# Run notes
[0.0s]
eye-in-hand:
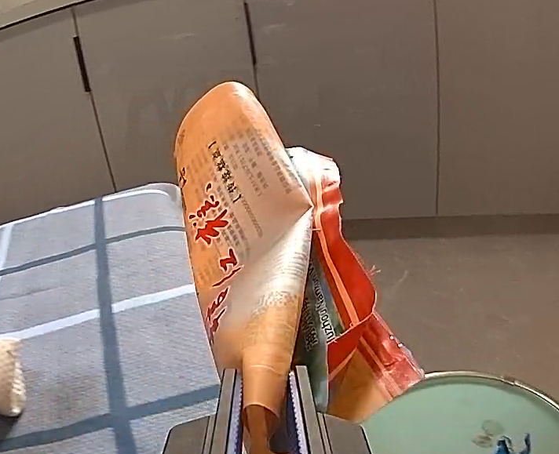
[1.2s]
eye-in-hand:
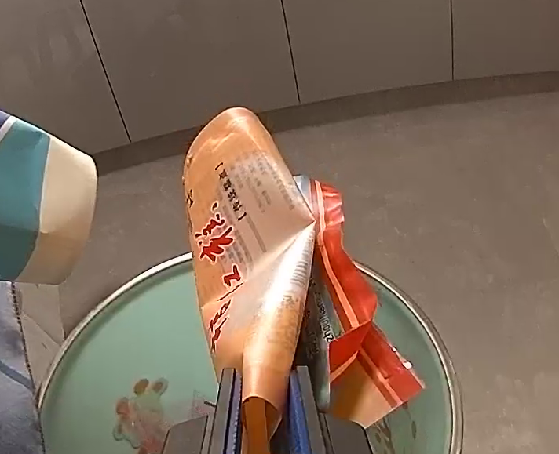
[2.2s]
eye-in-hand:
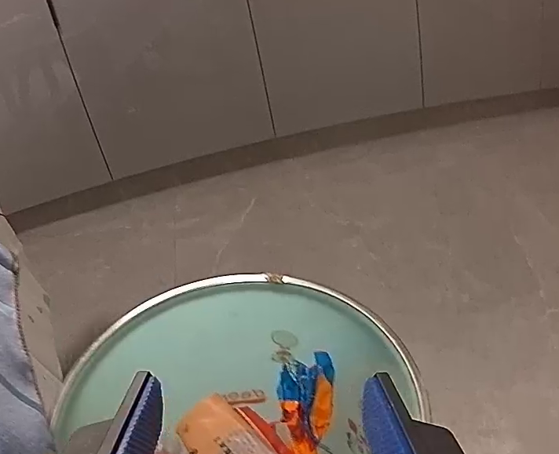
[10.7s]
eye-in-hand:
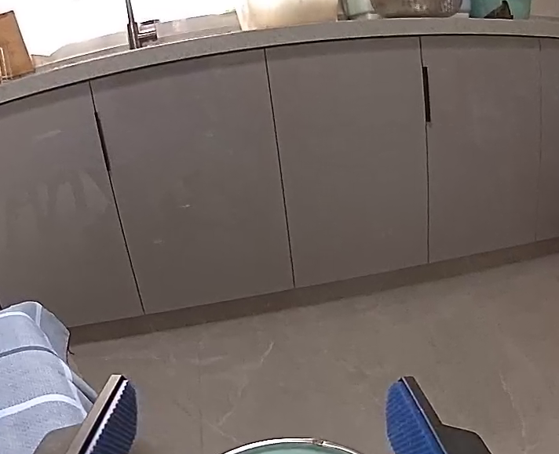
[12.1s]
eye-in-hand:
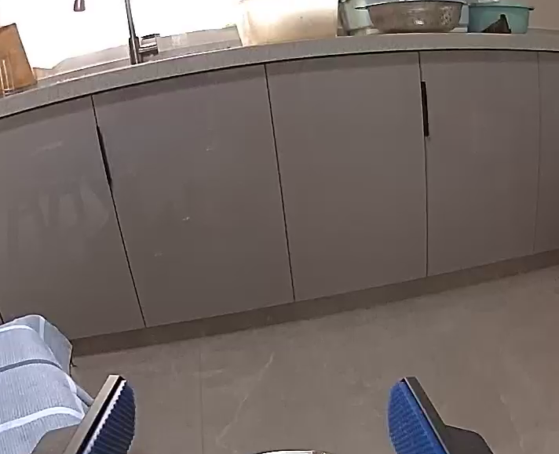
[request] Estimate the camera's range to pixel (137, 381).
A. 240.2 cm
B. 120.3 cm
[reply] B
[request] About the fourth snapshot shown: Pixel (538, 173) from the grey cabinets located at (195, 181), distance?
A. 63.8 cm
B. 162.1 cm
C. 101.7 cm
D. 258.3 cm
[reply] C
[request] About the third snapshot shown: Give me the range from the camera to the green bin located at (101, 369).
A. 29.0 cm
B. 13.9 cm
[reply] A
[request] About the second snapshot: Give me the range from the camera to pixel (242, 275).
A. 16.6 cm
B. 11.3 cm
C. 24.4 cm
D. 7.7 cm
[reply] A
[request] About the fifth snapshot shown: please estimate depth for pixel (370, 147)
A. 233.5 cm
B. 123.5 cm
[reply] B
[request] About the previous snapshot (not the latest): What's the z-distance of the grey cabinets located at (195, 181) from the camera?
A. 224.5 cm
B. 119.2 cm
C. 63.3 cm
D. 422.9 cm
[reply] B
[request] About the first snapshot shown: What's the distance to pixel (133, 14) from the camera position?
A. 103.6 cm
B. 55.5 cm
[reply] A
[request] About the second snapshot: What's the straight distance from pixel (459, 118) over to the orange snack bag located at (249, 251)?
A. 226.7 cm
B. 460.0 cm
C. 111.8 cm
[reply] C
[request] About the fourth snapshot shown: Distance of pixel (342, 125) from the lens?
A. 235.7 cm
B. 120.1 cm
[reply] B
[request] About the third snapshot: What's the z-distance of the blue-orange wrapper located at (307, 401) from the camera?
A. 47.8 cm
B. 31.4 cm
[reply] B
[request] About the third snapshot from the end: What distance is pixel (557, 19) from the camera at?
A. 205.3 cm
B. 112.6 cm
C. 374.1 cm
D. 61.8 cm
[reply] B
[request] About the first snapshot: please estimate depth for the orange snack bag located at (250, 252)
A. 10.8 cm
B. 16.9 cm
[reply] B
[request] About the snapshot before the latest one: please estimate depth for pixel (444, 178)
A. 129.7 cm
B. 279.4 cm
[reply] A
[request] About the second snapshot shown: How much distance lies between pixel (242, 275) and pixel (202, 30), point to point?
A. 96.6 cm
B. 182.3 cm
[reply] A
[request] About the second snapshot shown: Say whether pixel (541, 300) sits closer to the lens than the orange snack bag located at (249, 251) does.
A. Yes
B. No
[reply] B
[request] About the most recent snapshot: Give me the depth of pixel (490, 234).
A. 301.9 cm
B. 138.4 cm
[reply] B
